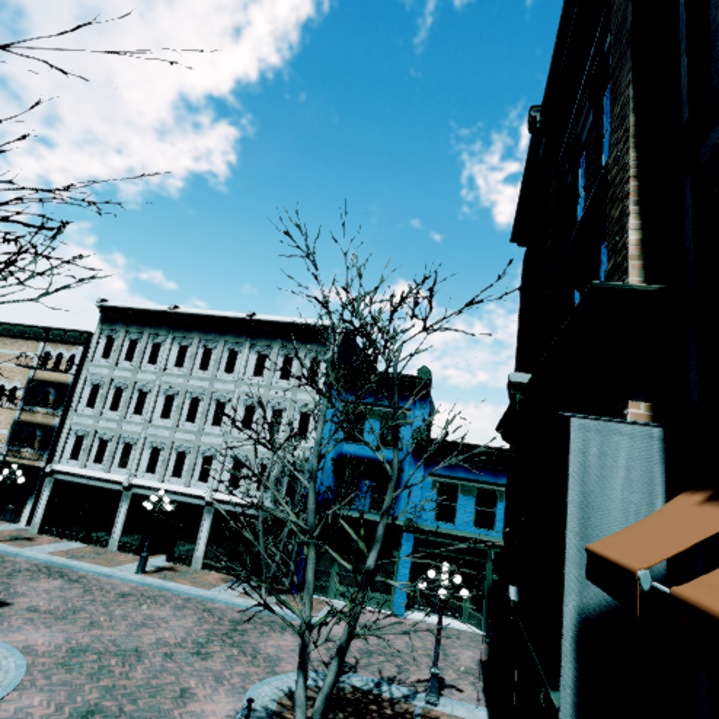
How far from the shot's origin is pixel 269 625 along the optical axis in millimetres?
18239

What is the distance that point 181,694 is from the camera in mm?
12342

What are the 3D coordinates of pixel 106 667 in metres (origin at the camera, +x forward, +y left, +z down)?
(13.24, 6.84, 8.35)

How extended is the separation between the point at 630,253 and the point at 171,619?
62.4ft

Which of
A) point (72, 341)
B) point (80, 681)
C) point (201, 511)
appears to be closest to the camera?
point (80, 681)

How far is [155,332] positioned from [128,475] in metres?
8.26

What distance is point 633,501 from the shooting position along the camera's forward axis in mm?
3951

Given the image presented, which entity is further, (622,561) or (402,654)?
(402,654)

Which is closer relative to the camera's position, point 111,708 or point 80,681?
point 111,708

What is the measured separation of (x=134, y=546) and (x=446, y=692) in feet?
59.1

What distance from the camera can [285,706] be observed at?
40.7 feet

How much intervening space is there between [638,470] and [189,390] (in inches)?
1028

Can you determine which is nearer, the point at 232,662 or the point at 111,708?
the point at 111,708

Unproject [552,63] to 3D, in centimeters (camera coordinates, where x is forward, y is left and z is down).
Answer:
(966, -416, -639)

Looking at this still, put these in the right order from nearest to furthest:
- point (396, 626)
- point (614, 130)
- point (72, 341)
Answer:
point (614, 130) → point (396, 626) → point (72, 341)

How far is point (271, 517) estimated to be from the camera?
2406 centimetres

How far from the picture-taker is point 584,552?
394cm

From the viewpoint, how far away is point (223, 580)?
23088mm

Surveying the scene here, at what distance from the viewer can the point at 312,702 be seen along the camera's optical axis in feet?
42.1

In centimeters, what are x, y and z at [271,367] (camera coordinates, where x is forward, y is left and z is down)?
(2624, 487, 40)

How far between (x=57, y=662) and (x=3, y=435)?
22.2 metres

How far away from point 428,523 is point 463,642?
4912 millimetres

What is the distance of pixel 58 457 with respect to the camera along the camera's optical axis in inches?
1084
